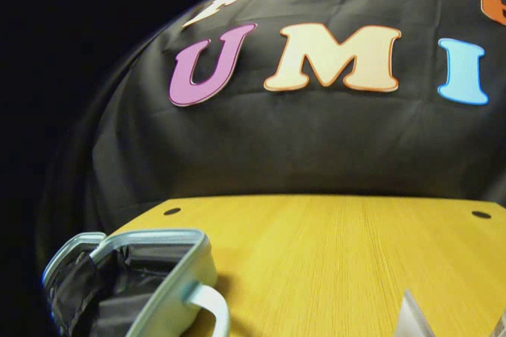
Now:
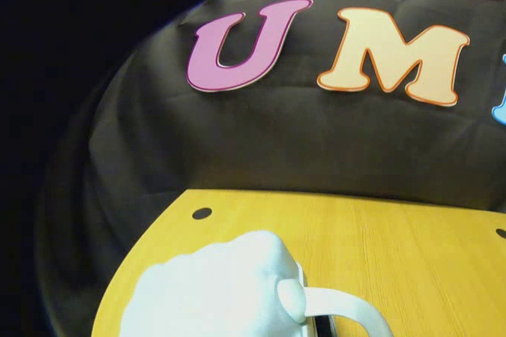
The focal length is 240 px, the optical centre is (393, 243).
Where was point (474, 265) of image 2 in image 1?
[433, 242]
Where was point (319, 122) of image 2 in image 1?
[270, 121]
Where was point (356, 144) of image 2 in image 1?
[304, 137]
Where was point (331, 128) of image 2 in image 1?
[280, 125]
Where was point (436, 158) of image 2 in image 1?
[389, 143]
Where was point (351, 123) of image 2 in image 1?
[297, 118]
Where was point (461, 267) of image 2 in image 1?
[413, 243]
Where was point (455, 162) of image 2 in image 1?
[412, 146]
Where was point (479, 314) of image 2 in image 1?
[422, 290]
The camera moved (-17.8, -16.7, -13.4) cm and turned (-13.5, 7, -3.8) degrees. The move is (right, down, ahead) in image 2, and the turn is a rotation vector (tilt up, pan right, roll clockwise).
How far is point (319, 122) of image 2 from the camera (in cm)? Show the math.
In image 1: (270, 121)
Lens distortion: too large to triangulate
Depth ~ 49.6 cm
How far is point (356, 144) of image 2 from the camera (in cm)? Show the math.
In image 1: (304, 137)
Lens distortion: too large to triangulate
Depth ~ 56.5 cm
